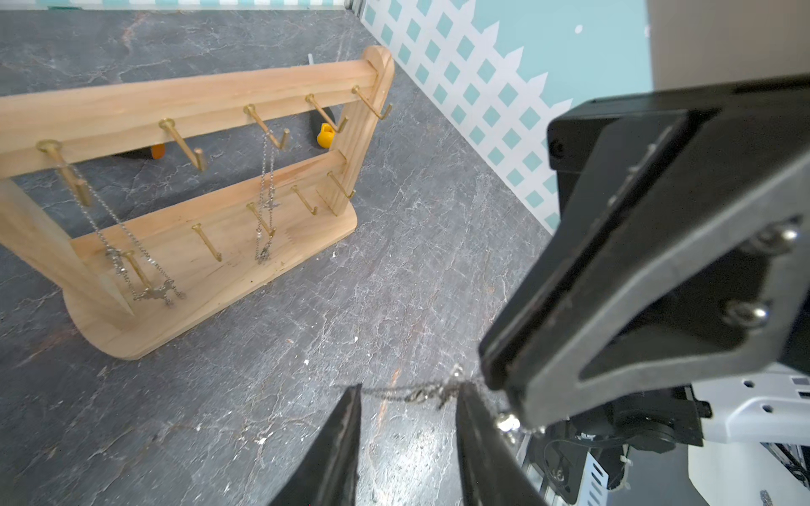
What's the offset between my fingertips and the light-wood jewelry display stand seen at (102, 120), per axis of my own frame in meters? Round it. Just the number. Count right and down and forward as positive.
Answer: [-0.13, -0.08, 0.06]
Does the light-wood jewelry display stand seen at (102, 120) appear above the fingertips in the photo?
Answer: yes
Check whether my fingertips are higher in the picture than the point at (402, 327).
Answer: no
